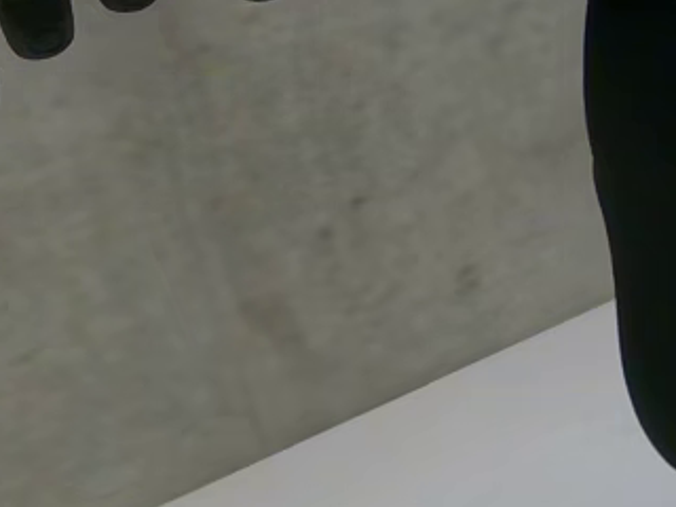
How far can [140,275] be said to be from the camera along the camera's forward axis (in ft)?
2.033

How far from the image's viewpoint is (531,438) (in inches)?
19.93

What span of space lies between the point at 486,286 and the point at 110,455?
353mm

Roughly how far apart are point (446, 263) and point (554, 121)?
0.173 metres

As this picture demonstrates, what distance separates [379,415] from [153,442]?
0.181 meters

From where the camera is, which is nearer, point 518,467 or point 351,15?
point 518,467

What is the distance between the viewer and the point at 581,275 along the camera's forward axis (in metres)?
0.783

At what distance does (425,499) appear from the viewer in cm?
46.8

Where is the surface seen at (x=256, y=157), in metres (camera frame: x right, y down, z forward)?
(-0.065, -0.075, 0.661)

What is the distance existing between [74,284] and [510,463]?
33.2 cm

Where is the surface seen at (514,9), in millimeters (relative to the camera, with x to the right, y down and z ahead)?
(156, -216, 764)

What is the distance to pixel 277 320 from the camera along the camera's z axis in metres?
0.662

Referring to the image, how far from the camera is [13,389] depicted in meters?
0.579

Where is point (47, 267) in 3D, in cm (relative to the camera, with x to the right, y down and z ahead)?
(-21.1, 1.0, 59.3)

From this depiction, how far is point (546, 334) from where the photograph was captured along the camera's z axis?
2.464 ft

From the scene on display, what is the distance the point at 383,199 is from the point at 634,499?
365 mm

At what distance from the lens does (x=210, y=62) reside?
648mm

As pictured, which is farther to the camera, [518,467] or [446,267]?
[446,267]

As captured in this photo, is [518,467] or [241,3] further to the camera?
[241,3]

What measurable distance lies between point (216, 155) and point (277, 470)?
9.68 inches

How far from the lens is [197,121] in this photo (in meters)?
0.642
